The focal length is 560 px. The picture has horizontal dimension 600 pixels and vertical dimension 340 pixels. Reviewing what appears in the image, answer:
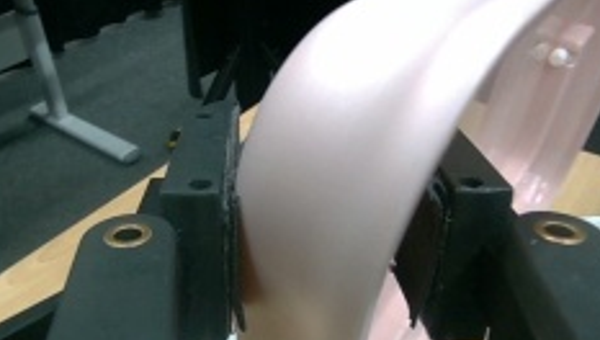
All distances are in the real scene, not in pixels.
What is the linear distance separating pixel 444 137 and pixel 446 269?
24 millimetres

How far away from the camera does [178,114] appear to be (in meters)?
1.873

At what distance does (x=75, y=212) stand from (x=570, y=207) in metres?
1.301

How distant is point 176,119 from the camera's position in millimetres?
1843

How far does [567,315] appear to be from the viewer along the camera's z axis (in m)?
0.064

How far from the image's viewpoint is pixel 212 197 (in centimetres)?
8.2

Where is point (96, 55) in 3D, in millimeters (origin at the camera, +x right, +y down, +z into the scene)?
(-838, -471, 2255)

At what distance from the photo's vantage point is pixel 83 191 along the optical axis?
1.546 m

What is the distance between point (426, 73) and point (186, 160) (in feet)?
0.135

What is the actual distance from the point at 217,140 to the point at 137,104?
6.318ft

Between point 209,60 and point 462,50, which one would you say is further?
point 209,60

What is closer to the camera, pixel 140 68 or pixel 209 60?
pixel 209 60

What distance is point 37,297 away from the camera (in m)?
0.404

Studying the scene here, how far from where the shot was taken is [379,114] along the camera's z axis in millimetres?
76

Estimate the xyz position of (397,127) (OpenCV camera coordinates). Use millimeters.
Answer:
(13, -6, 74)

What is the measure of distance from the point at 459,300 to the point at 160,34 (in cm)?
248.8

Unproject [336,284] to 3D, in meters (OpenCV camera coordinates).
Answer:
(0.005, 0.016, 0.080)

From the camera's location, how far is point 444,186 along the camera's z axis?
3.42 inches

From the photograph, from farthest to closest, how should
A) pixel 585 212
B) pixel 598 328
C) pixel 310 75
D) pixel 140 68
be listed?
pixel 140 68 → pixel 585 212 → pixel 310 75 → pixel 598 328

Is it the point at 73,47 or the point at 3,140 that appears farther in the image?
the point at 73,47

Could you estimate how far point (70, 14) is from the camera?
7.423ft

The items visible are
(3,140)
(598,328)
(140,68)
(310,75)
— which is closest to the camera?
(598,328)

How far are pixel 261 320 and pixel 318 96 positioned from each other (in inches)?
1.54
